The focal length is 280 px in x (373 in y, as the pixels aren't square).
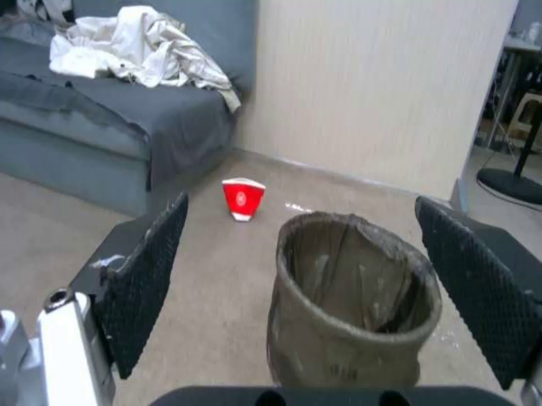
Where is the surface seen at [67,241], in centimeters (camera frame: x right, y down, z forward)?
(-58.0, 8.0, 78.7)

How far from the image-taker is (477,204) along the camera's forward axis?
1521 mm

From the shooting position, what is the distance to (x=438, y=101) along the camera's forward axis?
1.35 metres

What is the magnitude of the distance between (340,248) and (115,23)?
3.875 ft

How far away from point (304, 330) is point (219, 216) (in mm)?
698

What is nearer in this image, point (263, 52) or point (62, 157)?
point (62, 157)

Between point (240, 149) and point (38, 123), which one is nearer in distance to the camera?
point (38, 123)

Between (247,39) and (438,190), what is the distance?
115.8cm

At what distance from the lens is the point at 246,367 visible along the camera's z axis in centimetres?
57.6

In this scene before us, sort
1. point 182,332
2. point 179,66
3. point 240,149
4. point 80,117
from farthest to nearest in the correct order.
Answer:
point 240,149 → point 179,66 → point 80,117 → point 182,332

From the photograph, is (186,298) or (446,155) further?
(446,155)

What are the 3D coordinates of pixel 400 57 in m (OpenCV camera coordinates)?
(0.622, -0.531, 1.325)

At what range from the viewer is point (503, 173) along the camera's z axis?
6.237ft

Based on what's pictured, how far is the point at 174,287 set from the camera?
0.72m

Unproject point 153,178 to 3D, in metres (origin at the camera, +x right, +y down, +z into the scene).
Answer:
(-0.351, -0.058, 0.833)

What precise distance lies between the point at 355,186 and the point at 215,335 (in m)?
1.05

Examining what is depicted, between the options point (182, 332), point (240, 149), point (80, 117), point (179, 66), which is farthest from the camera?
point (240, 149)

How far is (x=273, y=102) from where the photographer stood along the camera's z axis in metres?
1.50

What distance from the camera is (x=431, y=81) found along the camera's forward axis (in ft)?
4.36

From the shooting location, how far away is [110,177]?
0.89 meters

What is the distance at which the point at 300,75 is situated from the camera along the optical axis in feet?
4.71

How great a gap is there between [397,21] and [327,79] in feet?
1.21

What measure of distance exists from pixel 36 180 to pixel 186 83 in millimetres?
611
